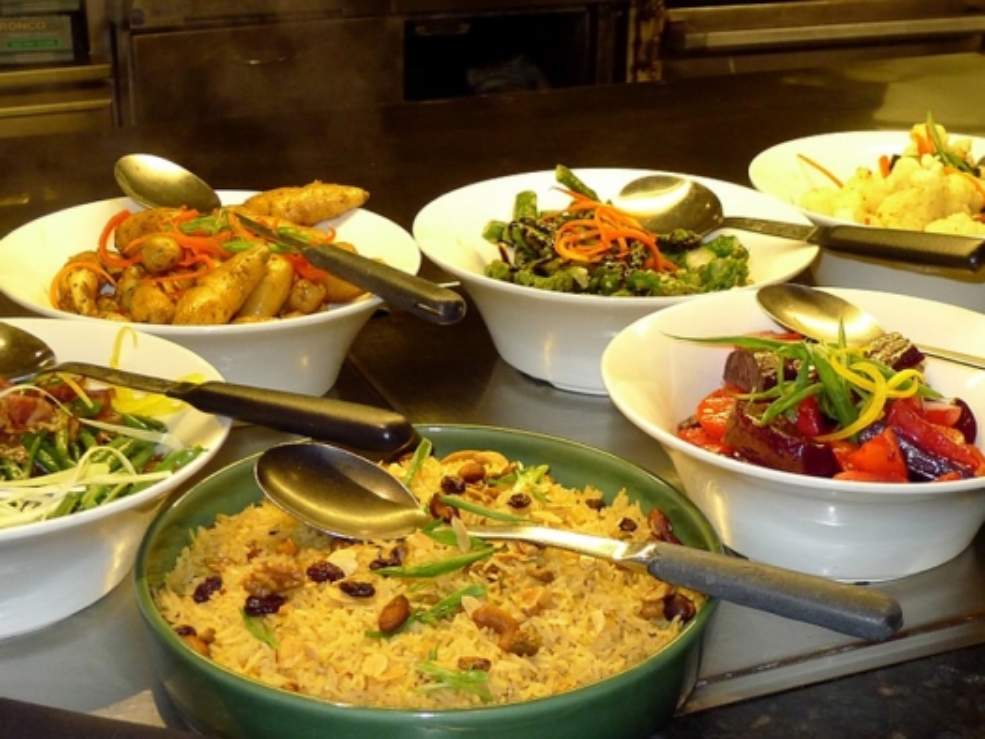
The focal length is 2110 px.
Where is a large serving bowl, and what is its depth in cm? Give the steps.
Location: (563, 316)
Opposite edges: (436, 263), (811, 259)
Size in the image = √((811 - 436)² + (263 - 259)²) = 375 px
Physical size ≈ 25.0 cm
Distance = focal length × physical size / size in the image = 2110 × 25.0 / 375 = 140.7 cm
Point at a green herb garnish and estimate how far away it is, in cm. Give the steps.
Location: (456, 679)
Opposite edges: (415, 668), (488, 687)
Size in the image = √((488 - 415)² + (687 - 668)²) = 75 px
Physical size ≈ 3.7 cm
Distance = focal length × physical size / size in the image = 2110 × 3.7 / 75 = 104.1 cm
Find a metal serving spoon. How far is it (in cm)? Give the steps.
Location: (396, 514)
Opposite edges: (256, 469), (897, 621)
Size in the image = √((897 - 256)² + (621 - 469)²) = 659 px
Physical size ≈ 35.4 cm
Distance = focal length × physical size / size in the image = 2110 × 35.4 / 659 = 113.3 cm
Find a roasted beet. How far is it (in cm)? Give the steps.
Location: (777, 443)
Opposite edges: (728, 422), (839, 469)
Size in the image = √((839 - 728)² + (469 - 422)²) = 121 px
Physical size ≈ 6.7 cm
Distance = focal length × physical size / size in the image = 2110 × 6.7 / 121 = 116.8 cm
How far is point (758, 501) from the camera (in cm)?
117.1
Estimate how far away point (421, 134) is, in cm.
192.5
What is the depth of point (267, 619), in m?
1.084
